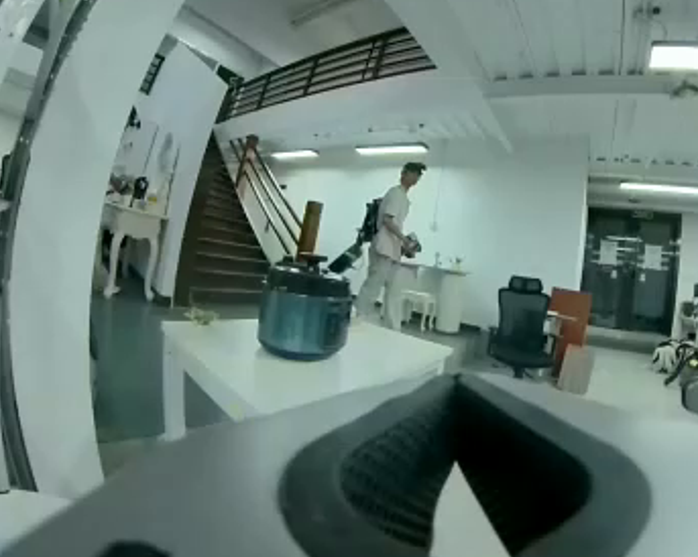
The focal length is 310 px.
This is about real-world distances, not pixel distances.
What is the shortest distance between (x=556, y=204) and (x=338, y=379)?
134.85 inches

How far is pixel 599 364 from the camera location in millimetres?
3188

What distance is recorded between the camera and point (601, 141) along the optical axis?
2.57 m

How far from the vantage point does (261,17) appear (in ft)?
18.10

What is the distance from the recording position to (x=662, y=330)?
3.63 meters

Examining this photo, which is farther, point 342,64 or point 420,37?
point 342,64

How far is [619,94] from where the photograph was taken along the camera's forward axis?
4.854ft

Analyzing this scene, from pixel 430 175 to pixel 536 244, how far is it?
1821mm

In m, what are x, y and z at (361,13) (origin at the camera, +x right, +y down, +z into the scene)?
(-0.120, -5.040, 4.696)

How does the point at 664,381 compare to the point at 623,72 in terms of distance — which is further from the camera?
the point at 664,381

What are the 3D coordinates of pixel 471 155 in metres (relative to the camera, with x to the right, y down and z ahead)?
(1.592, -1.667, 3.672)

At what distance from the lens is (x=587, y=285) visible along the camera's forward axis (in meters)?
4.57

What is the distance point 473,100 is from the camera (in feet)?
7.84

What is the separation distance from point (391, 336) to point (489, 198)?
3.00 metres

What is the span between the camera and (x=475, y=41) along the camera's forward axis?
1.85 meters

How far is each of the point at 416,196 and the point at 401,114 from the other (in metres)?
1.28

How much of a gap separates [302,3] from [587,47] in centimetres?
608.6

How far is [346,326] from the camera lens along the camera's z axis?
0.93 meters

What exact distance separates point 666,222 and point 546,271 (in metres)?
3.41

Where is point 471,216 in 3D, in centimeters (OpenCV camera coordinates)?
(155.4, -79.1, 367.7)

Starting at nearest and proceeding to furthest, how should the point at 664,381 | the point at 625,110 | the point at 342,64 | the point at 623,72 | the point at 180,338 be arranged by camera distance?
the point at 180,338, the point at 623,72, the point at 625,110, the point at 664,381, the point at 342,64

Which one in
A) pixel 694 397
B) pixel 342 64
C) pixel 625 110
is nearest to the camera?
pixel 694 397

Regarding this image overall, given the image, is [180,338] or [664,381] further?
[664,381]
